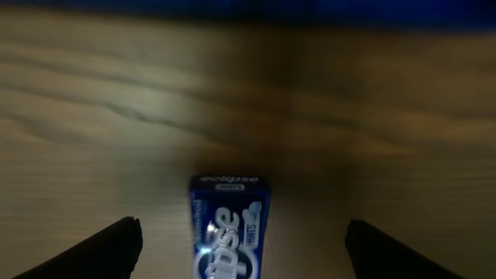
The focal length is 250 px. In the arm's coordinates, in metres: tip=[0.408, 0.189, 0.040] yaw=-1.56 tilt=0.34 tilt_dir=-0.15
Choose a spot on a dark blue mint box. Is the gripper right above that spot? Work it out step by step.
Dark blue mint box: at (229, 197)
Going straight down, the gripper lands at: (244, 192)
Error right in the picture ~ -0.007 m
Error up in the picture ~ -0.002 m
Picture right, in the arm's axes = (cos(yaw), sin(yaw)) = (cos(-1.56), sin(-1.56)) = (0.011, -1.000)
Picture up, in the arm's axes = (-sin(yaw), cos(yaw)) = (1.000, 0.011)
Move = error right * picture right + error up * picture up = -0.007 * (0.011, -1.000) + (-0.002) * (1.000, 0.011) = (-0.002, 0.007) m
New position = tip + move = (0.408, 0.189) + (-0.002, 0.007) = (0.406, 0.196) m
Distance to move = sqrt((-0.002)**2 + 0.007**2) = 0.007 m
Lined up (within 0.02 m)? 0.007 < 0.02, so yes
